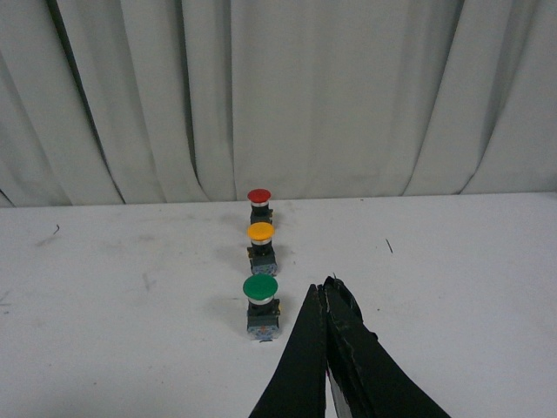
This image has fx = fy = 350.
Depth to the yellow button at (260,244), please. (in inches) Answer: 18.4 inches
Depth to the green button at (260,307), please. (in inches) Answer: 14.8 inches
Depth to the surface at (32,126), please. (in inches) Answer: 23.8 inches
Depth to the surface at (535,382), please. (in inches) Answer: 13.9 inches
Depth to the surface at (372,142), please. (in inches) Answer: 24.1 inches
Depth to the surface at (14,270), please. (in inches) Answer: 20.9 inches
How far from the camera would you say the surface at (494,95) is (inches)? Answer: 22.2 inches
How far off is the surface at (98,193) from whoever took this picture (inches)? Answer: 26.7 inches
